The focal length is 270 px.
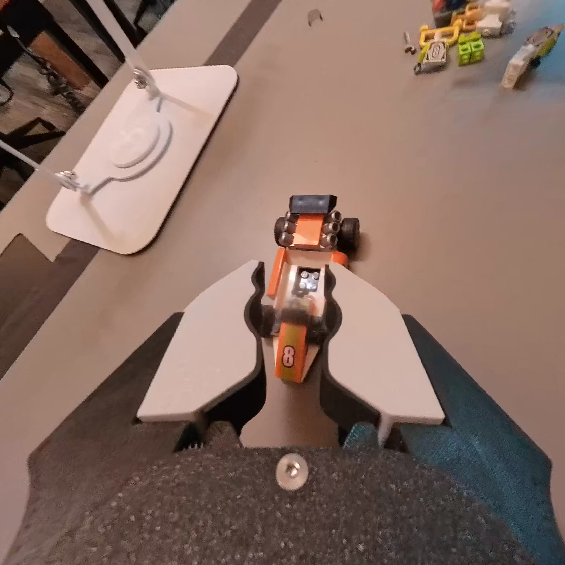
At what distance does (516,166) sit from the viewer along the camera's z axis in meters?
0.16

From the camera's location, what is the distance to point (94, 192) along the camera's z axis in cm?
29.9

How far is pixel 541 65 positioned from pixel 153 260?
32.2 centimetres

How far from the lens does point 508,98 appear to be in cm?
17.8

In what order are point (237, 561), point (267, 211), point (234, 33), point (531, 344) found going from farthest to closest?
point (234, 33) → point (267, 211) → point (531, 344) → point (237, 561)

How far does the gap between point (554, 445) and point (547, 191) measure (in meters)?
0.14

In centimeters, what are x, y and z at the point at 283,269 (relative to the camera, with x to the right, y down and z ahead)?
(0.1, -0.9, 17.7)

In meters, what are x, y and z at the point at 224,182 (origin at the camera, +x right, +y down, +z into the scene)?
(-0.051, -0.089, 0.245)

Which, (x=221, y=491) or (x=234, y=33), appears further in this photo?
(x=234, y=33)

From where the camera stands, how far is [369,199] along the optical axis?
189 millimetres

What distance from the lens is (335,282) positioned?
0.360 feet

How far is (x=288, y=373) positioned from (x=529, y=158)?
7.78 inches

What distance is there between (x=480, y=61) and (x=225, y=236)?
232 mm

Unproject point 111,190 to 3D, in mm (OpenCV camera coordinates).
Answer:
(-175, -95, 290)

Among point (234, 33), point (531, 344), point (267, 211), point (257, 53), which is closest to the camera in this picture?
point (531, 344)

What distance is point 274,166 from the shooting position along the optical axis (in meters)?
0.23

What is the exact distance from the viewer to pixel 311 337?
6.27 inches

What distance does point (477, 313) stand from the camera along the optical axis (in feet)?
0.47

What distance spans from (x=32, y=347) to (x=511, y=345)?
0.36m

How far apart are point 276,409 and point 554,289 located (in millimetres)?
166

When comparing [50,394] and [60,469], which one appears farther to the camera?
[50,394]

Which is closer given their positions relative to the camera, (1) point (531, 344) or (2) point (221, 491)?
(2) point (221, 491)

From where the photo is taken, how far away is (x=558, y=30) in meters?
0.17
